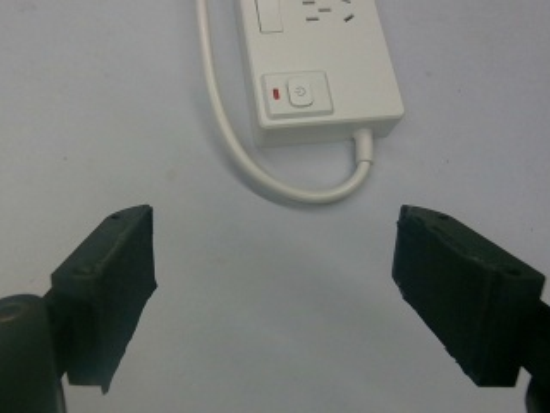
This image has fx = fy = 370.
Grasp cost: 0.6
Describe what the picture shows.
A white power strip with a curved white cord lies on a pale surface, with the two dark fingers of an open gripper in the foreground.
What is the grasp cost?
The grasp cost is 0.6.
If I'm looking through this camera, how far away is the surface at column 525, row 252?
The surface at column 525, row 252 sits 23.4 centimetres from the camera.
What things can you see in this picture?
I can see a white power strip with its cord, a pale flat surface, and two dark gripper fingers.
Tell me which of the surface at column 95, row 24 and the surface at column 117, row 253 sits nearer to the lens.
Of the surface at column 95, row 24 and the surface at column 117, row 253, nearest the camera position is the surface at column 117, row 253.
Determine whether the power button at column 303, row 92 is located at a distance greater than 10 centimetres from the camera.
yes
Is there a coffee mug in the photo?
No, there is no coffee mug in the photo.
